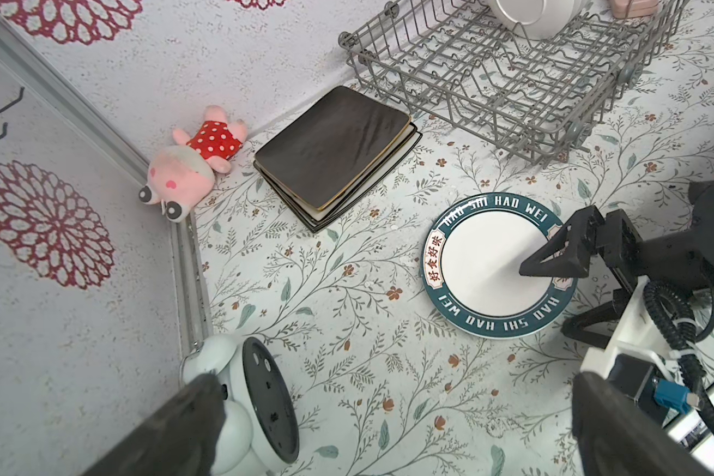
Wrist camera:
claw tip to the round plate at pixel (495, 227) distance:
39.5cm
